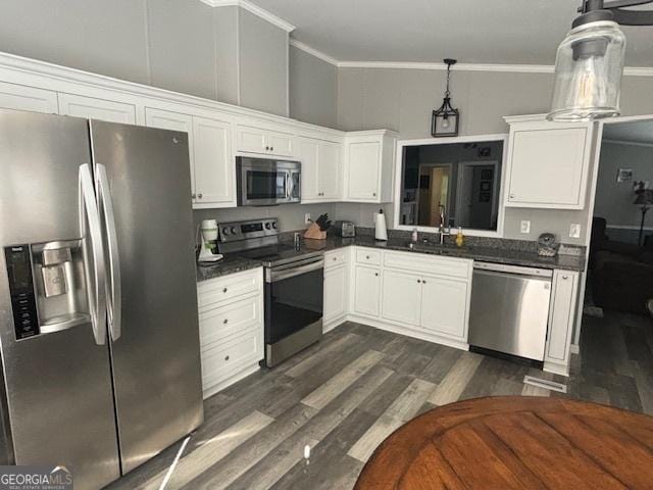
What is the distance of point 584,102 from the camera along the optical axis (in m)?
1.06

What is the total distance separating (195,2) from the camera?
9.78 ft

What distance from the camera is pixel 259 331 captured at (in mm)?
3086

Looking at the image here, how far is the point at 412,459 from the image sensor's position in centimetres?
104

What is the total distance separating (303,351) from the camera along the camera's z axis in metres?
3.53

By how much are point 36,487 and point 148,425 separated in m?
0.51

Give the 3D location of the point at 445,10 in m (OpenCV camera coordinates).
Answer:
(0.86, -1.69, 2.68)

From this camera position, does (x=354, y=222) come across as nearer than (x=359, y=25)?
No

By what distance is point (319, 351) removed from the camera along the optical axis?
11.6 ft

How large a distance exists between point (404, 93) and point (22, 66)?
11.6 feet

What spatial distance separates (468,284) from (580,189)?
1229 mm

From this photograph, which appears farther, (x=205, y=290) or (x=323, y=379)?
(x=323, y=379)

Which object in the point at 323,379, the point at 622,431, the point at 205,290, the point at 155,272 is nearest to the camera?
the point at 622,431

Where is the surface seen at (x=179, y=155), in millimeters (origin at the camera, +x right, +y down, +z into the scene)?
(-829, -502, 2088)

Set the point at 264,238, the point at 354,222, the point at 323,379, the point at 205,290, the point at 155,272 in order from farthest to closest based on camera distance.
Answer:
the point at 354,222 → the point at 264,238 → the point at 323,379 → the point at 205,290 → the point at 155,272

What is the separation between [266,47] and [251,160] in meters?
1.11

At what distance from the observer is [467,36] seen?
122 inches

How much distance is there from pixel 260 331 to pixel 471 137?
2928mm

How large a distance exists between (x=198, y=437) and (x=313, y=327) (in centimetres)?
150

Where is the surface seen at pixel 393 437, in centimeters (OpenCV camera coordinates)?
(21, 60, 115)

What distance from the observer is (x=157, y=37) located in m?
2.76

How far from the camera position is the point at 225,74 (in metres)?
3.19

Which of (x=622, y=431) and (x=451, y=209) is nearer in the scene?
(x=622, y=431)
